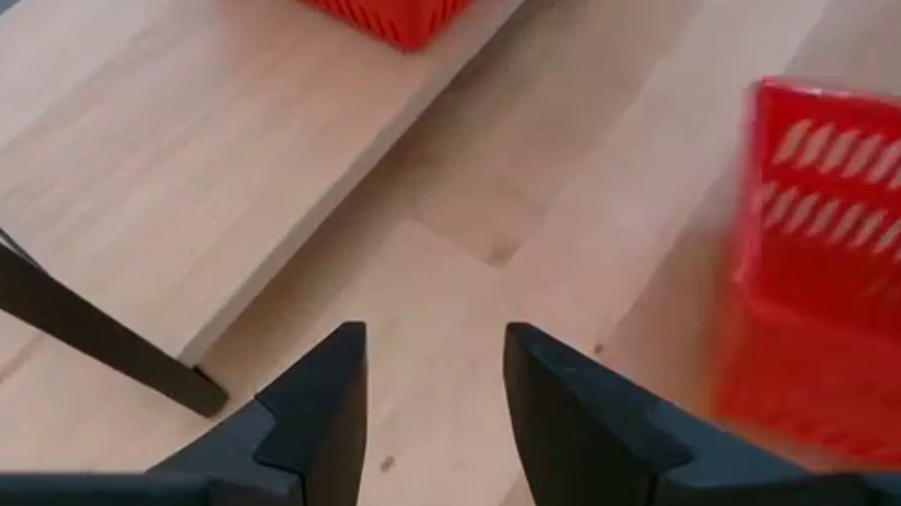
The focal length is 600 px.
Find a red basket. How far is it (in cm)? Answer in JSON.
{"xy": [848, 290], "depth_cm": 21.6}
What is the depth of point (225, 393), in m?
0.230
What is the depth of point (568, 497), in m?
0.078
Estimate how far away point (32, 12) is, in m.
0.283
